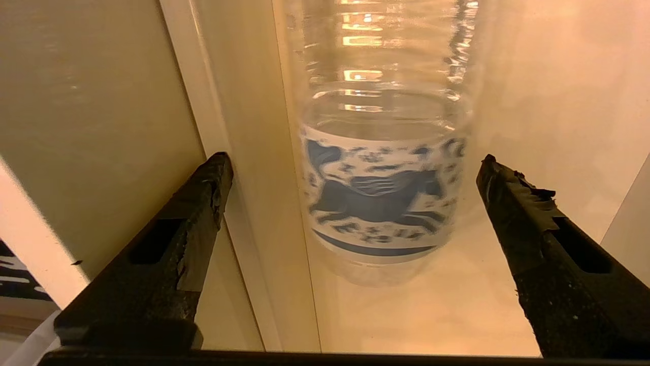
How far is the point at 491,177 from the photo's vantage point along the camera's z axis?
120 millimetres

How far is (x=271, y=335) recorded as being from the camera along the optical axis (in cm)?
18.7

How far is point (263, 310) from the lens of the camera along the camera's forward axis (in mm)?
174
